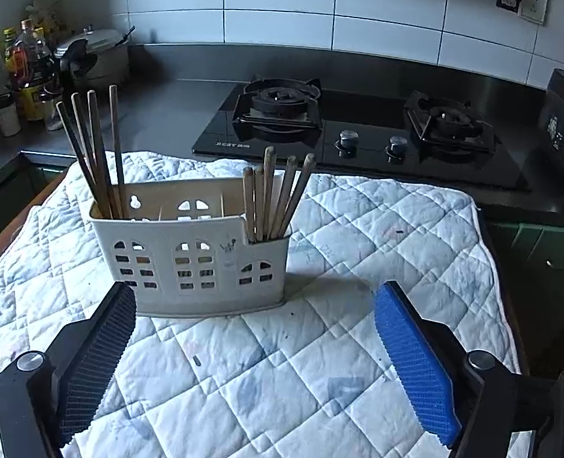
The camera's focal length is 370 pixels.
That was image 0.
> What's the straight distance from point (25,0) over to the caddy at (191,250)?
Approximately 1166 mm
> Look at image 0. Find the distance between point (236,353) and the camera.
Approximately 383 mm
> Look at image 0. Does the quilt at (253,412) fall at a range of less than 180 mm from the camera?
No
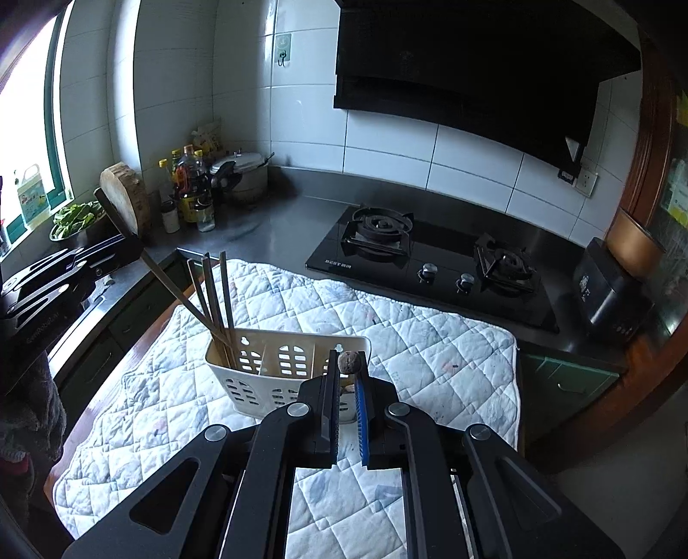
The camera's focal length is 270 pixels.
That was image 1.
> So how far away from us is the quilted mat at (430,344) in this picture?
Approximately 500 mm
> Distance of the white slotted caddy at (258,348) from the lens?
Approximately 337 mm
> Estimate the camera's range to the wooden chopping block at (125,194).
Approximately 576 mm
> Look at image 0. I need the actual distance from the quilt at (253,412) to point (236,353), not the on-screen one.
Approximately 72 mm
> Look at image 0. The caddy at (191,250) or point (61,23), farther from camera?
Point (61,23)
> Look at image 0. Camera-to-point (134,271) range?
Approximately 364 mm
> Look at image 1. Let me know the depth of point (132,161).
Approximately 678 mm
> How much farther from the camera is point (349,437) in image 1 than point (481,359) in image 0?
278 mm
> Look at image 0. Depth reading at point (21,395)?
Approximately 60 mm
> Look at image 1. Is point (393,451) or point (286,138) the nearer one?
Point (393,451)
